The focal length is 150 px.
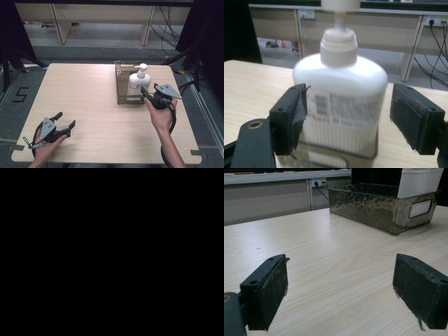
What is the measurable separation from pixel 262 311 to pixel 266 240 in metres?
0.29

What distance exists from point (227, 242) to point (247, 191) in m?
1.26

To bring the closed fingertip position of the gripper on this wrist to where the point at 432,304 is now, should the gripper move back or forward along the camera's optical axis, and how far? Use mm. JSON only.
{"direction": "back", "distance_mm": 45}

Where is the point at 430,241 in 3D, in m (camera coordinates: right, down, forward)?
(0.191, -0.020, 0.314)

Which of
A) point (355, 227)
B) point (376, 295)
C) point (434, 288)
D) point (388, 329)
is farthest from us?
point (355, 227)

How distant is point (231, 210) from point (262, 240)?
130.1 centimetres

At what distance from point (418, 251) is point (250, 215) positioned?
1.53m

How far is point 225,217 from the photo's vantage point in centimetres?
130.4

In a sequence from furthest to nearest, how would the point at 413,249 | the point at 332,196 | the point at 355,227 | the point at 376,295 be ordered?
the point at 332,196 → the point at 355,227 → the point at 413,249 → the point at 376,295

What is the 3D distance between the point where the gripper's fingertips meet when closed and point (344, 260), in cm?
14.0

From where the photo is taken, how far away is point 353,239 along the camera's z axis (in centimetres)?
32.2

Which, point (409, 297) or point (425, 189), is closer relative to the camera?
point (409, 297)

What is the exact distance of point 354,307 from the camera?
0.555 ft

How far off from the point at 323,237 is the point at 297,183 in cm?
144.2

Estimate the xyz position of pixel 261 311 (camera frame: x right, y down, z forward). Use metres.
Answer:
(-0.032, 0.025, 0.063)

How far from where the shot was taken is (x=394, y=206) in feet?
1.04

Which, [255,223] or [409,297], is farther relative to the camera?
[255,223]

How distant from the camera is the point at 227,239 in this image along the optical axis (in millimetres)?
329

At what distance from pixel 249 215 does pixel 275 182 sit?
406 mm

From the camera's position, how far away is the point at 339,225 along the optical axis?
1.311 feet

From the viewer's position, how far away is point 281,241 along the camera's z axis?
1.035 feet

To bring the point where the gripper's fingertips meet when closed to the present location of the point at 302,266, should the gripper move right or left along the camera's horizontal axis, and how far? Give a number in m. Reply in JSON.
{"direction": "left", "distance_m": 0.058}

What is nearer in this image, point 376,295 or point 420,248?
point 376,295

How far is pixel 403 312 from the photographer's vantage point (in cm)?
16.3

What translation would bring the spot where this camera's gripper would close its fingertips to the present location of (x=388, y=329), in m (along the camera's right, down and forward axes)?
(0.045, 0.066, 0.032)

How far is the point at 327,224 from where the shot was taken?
40.7 cm

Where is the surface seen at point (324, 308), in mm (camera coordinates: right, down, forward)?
(-13, 63, 166)
